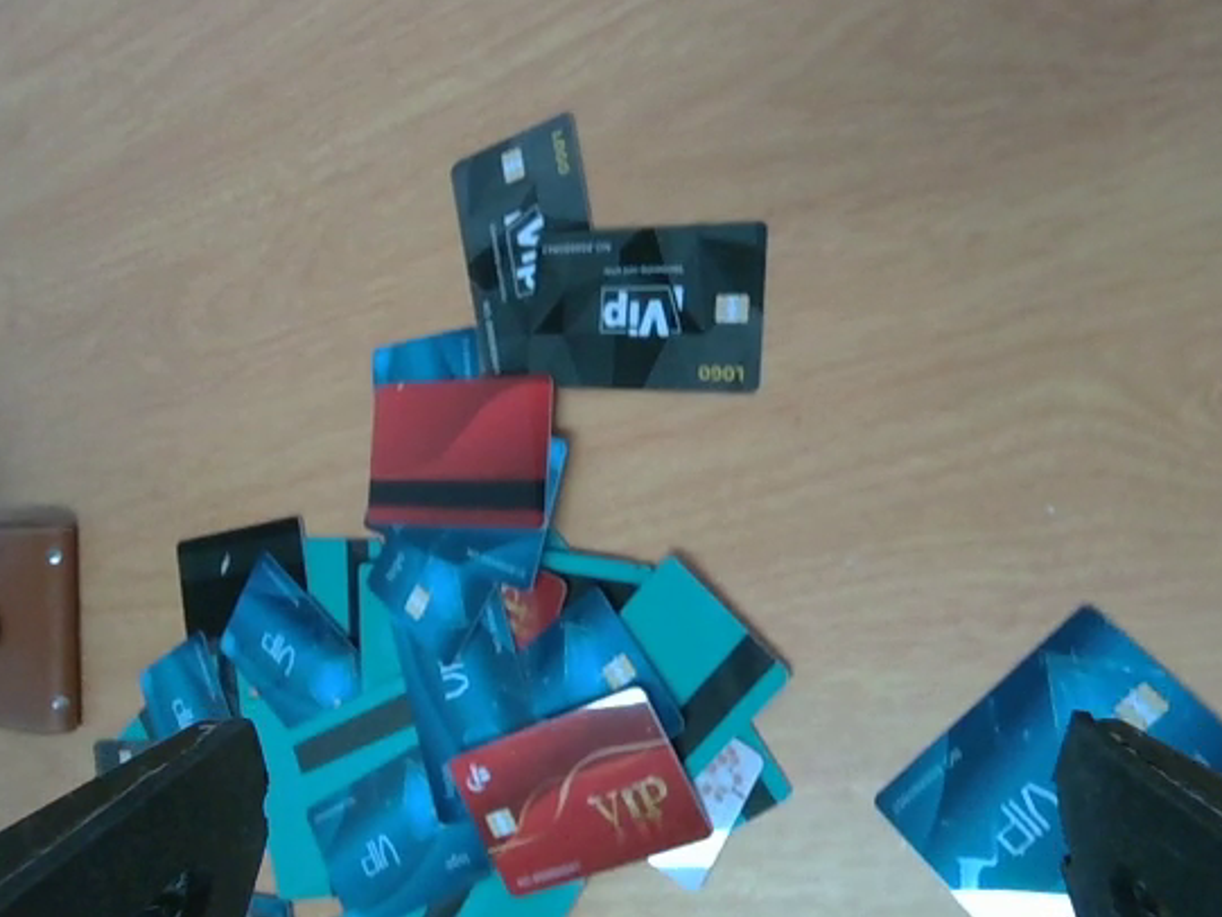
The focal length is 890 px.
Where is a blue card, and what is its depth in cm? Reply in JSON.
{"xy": [290, 649], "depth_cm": 36.9}
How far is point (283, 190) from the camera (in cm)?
37.7
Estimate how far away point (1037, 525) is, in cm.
23.9
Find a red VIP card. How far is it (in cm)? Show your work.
Pixel: (586, 793)
Edges: (550, 721), (608, 868)
Span in pixels = √((608 - 550)² + (868 - 721)²) = 158 px
Actual span ≈ 5.2 cm
Depth = focal length · actual span / span in pixels = 890 · 5.2 / 158 = 29.3 cm
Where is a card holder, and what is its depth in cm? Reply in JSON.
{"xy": [19, 559], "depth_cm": 44.7}
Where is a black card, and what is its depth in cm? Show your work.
Pixel: (647, 308)
Edges: (633, 229), (633, 387)
Span in pixels = 387 - 229 = 158 px
Actual span ≈ 5.3 cm
Depth = focal length · actual span / span in pixels = 890 · 5.3 / 158 = 29.9 cm
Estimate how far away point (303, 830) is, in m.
0.365
